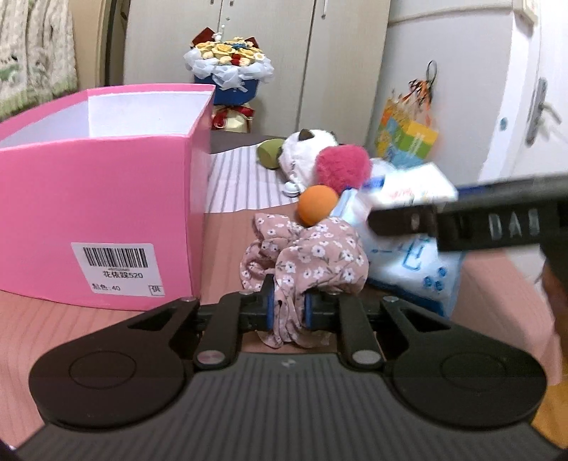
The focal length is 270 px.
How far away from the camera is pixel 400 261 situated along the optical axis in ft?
0.61

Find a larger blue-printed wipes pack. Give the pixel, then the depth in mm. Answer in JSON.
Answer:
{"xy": [408, 262], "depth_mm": 184}

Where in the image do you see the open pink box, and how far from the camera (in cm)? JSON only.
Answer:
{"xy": [103, 202], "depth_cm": 9.8}

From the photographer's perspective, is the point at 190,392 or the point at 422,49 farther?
the point at 422,49

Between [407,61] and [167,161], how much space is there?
43.06 inches

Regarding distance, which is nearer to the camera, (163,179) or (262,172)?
(163,179)

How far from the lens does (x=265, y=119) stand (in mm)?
999

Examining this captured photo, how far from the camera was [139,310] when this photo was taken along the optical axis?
140 mm

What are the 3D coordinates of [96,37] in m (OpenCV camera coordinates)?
(-0.778, -0.744, 0.670)

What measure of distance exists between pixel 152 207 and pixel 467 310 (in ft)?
0.81

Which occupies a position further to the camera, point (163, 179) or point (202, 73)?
point (202, 73)

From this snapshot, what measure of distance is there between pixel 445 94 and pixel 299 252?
84.7 cm

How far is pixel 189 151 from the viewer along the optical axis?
10.0 cm

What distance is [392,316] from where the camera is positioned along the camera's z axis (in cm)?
8.0

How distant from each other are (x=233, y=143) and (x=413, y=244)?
369 millimetres

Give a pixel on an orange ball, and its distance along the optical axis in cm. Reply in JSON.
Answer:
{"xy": [317, 205], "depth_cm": 23.8}

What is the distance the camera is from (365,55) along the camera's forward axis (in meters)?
0.93

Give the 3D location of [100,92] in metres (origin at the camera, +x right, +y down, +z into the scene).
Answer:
(-0.270, -0.185, 0.280)

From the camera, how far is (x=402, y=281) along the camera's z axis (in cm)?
18.0

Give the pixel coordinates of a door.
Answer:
(543, 106)

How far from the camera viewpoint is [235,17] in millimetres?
742

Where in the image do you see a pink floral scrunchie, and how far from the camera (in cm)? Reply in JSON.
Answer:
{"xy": [305, 254], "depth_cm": 12.5}
